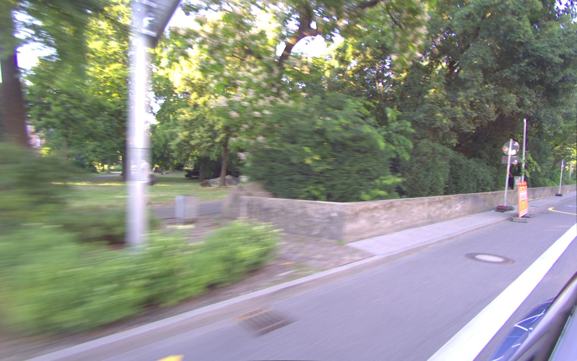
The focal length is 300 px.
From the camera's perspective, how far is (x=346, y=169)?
772 centimetres

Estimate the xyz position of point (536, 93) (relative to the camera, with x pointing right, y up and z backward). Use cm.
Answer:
(1190, 381, -1407)

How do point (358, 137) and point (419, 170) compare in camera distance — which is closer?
point (358, 137)

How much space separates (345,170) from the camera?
769 centimetres

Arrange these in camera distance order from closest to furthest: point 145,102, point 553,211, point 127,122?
point 145,102 < point 553,211 < point 127,122

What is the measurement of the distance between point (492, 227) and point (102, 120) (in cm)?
3095

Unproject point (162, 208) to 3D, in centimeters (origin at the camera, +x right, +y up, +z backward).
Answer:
(-421, -105, -1027)

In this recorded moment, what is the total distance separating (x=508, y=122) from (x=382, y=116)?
8952 millimetres

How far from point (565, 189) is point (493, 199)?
22.5 meters

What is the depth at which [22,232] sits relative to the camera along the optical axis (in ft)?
12.1

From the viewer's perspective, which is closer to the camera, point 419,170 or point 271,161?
point 271,161

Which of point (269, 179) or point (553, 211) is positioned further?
point (553, 211)

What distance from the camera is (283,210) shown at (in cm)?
656

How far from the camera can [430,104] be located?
1182 cm

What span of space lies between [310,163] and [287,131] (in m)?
1.09

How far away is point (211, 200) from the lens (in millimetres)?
13817

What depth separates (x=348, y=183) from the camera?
7.79 m

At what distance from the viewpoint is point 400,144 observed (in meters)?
12.1

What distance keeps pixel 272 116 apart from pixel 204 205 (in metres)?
5.30

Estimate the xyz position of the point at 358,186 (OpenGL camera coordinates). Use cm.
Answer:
(195, -25, -792)

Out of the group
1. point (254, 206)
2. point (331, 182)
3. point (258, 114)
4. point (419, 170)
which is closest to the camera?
point (254, 206)

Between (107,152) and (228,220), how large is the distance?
26.0 m

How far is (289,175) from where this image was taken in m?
7.58
